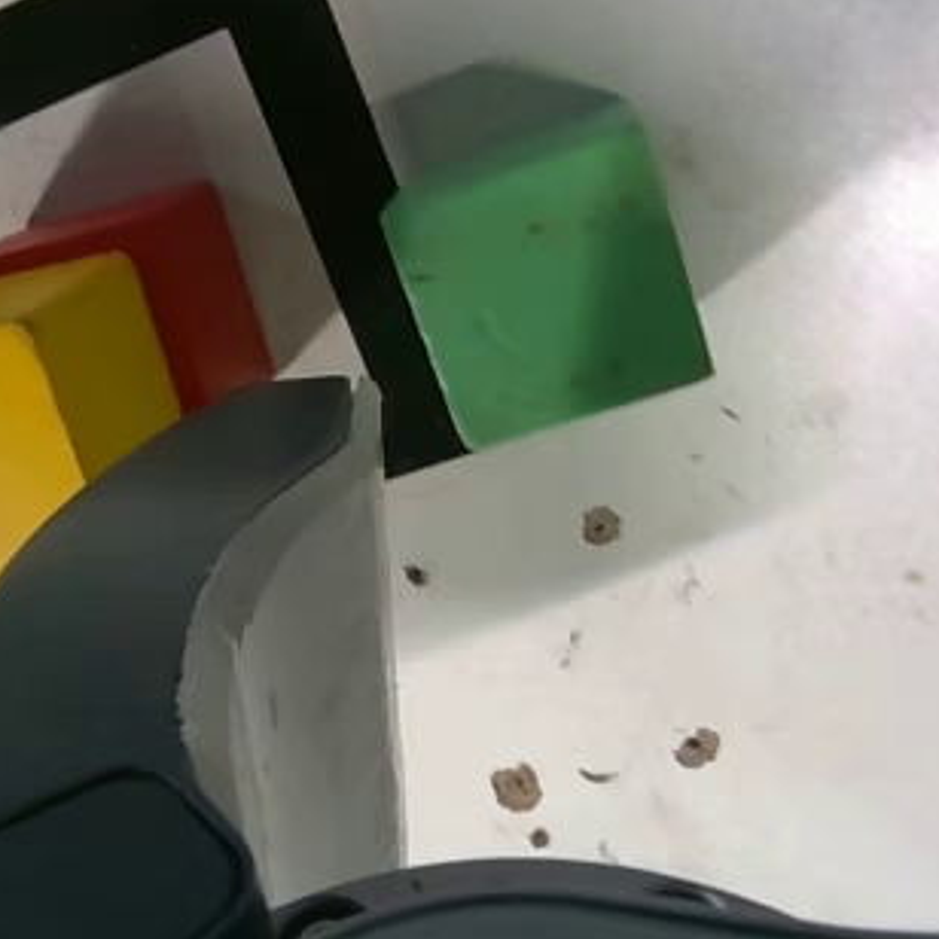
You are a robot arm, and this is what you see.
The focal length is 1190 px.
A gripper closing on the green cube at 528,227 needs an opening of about 4 centimeters.
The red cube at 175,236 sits 19 centimeters from the camera.
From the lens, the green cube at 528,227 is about 17 centimeters away.
